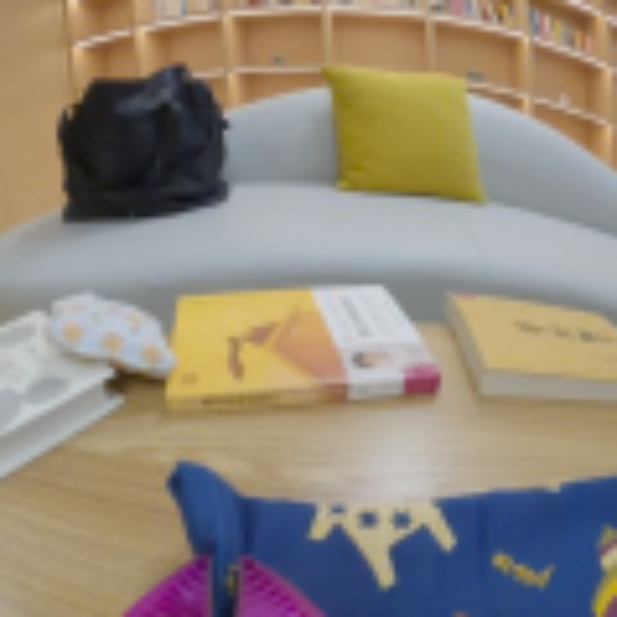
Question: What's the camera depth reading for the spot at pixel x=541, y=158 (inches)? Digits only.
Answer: 46

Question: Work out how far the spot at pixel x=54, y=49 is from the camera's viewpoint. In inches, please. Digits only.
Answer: 81

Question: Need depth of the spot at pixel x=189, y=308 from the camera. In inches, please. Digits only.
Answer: 16

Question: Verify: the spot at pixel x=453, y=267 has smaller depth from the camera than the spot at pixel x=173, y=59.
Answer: yes

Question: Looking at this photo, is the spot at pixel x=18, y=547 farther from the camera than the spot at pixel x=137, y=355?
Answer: no

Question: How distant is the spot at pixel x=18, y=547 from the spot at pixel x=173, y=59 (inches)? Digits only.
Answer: 115

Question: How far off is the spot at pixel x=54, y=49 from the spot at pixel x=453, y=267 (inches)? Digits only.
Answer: 102

